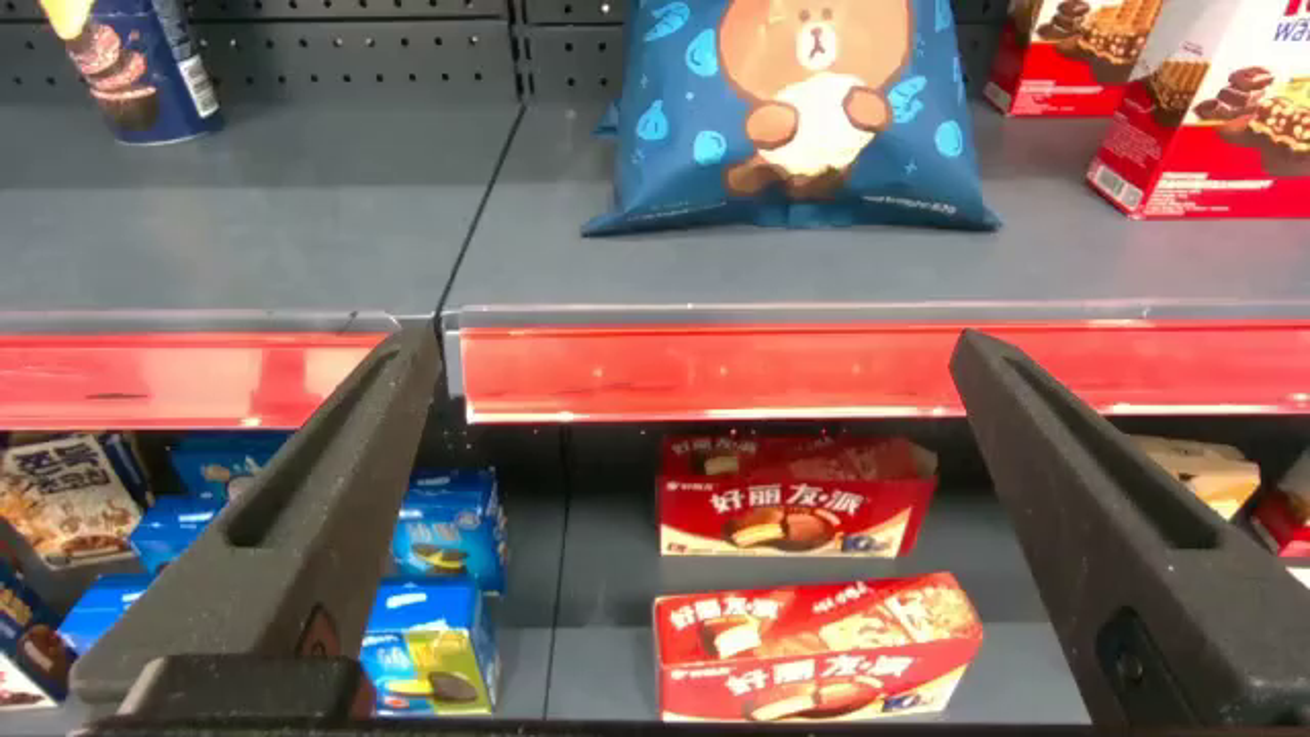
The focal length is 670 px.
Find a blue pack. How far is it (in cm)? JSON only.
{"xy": [793, 111], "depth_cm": 30.8}
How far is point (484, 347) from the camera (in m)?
0.28
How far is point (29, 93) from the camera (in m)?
0.49
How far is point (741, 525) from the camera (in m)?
0.66
